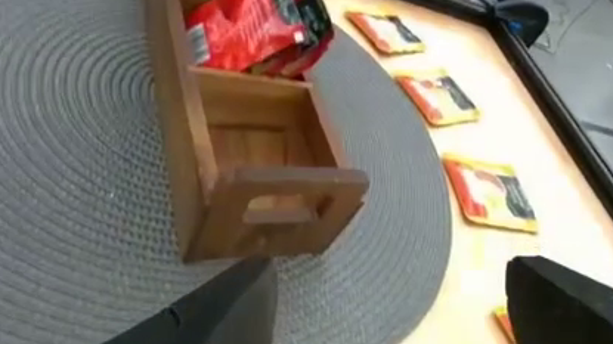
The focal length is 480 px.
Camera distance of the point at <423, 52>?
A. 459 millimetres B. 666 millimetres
A
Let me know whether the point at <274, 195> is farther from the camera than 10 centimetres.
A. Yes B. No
A
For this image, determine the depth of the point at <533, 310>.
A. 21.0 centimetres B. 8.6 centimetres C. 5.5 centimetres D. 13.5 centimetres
B
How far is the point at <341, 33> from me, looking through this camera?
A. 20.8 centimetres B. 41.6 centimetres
B
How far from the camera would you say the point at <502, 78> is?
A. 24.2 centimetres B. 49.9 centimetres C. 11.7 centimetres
B
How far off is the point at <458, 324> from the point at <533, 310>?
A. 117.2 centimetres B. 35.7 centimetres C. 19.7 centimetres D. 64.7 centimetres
C
